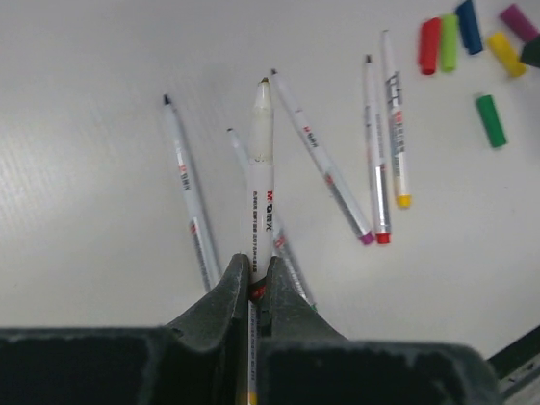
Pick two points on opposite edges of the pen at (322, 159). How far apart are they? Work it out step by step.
Real span: about 13.4 cm
Endpoints: (271, 69), (370, 243)
Span in pixels = sqrt((370 - 271)^2 + (243 - 69)^2) = 200 px
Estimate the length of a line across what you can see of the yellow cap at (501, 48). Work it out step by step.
Real span: about 4.1 cm
Endpoints: (492, 34), (520, 75)
Span in pixels = sqrt((520 - 492)^2 + (75 - 34)^2) = 50 px
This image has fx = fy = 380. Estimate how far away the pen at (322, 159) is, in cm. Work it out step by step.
Depth = focal length * real span / span in pixels = 380 * 13.4 / 200 = 25.5 cm
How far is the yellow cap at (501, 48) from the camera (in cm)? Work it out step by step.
Depth = focal length * real span / span in pixels = 380 * 4.1 / 50 = 31.2 cm
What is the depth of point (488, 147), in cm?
29.9
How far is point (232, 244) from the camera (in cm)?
23.5
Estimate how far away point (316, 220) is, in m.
0.252
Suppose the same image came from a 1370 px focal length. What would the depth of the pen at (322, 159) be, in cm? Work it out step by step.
Depth = focal length * real span / span in pixels = 1370 * 13.4 / 200 = 91.8 cm
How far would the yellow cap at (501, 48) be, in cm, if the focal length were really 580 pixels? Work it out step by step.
Depth = focal length * real span / span in pixels = 580 * 4.1 / 50 = 47.6 cm
